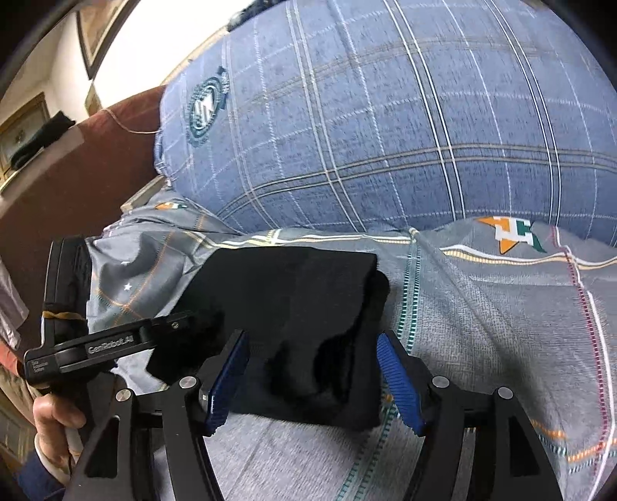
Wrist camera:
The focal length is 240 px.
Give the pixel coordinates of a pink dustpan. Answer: I can't find the pink dustpan in this picture.
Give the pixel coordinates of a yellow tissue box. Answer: I can't answer that: there isn't a yellow tissue box in the photo.
Please tell me the depth of point (152, 129) as seen from the camera. Answer: 53.6 centimetres
